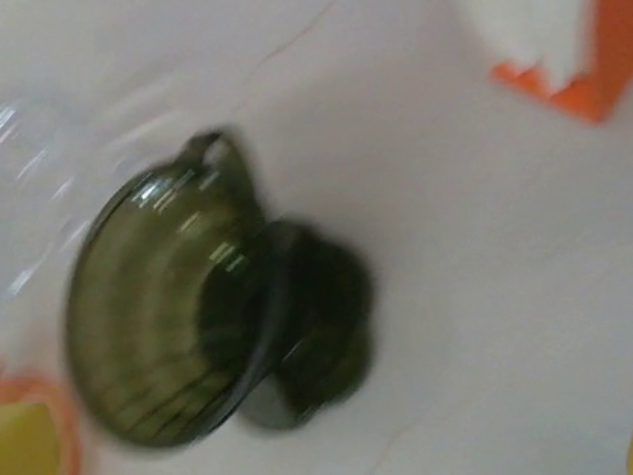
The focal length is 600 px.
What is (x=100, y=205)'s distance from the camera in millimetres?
380

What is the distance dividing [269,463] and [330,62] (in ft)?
0.652

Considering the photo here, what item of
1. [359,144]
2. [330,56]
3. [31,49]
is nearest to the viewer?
[359,144]

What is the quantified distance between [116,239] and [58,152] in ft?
0.696

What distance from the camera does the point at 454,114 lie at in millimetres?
263

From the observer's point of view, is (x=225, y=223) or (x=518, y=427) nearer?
(x=518, y=427)

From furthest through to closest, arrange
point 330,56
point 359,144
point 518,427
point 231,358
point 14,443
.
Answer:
point 330,56, point 359,144, point 231,358, point 518,427, point 14,443

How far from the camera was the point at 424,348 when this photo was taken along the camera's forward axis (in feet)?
0.804

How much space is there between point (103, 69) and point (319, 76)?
187 mm

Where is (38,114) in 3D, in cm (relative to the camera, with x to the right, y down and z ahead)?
(-20.7, -9.2, 44.7)

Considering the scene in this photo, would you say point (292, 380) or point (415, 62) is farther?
point (415, 62)

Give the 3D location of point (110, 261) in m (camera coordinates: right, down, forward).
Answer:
(-0.084, 0.010, 0.245)

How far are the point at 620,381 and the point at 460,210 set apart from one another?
89mm

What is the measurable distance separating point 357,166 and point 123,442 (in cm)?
15.5

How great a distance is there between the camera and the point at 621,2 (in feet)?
0.628

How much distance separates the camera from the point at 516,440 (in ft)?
0.713

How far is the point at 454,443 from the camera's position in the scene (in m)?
0.229

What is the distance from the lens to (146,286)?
25.4 cm

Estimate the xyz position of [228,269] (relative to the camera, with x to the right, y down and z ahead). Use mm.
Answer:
(-39, 14, 267)

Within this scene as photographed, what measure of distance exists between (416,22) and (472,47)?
3.5 centimetres

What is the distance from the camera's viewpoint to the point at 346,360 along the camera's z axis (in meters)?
0.248

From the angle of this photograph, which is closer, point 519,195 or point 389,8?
point 519,195

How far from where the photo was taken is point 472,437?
0.741ft
